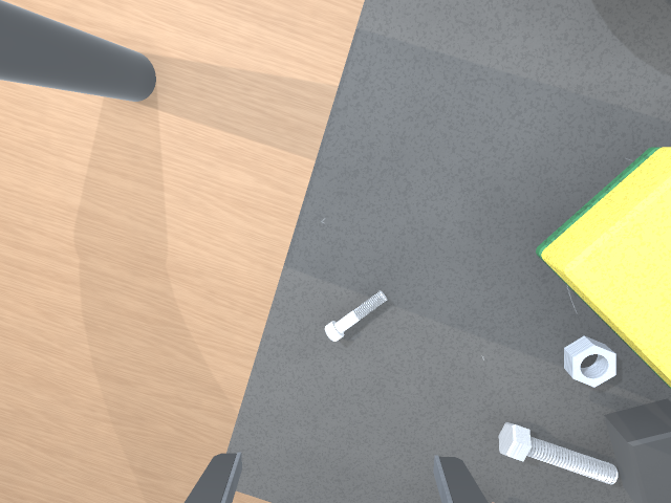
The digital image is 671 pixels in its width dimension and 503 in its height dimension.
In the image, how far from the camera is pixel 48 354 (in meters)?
0.990

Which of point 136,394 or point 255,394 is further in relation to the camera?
point 136,394

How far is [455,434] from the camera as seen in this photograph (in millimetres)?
232

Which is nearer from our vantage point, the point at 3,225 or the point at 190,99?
the point at 190,99

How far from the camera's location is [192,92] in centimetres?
82.6

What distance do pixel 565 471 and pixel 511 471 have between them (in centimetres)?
2.8

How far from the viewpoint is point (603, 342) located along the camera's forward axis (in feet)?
0.701

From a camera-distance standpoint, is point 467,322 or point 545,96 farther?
point 467,322

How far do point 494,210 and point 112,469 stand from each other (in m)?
1.183

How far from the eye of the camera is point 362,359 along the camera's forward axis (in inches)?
8.88

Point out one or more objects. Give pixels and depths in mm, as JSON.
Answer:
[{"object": "bolt", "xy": [353, 316], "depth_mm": 212}, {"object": "nut", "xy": [594, 370], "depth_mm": 213}]

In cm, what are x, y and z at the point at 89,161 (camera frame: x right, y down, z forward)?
(-48.9, -17.8, 87.3)

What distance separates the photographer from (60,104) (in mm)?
850

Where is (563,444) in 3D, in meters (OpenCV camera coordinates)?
(0.119, 0.101, 0.229)

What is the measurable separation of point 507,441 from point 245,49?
2.573 feet

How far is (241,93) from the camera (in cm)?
82.0

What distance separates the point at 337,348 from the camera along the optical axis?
0.738 feet

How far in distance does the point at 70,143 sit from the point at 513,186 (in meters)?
0.919
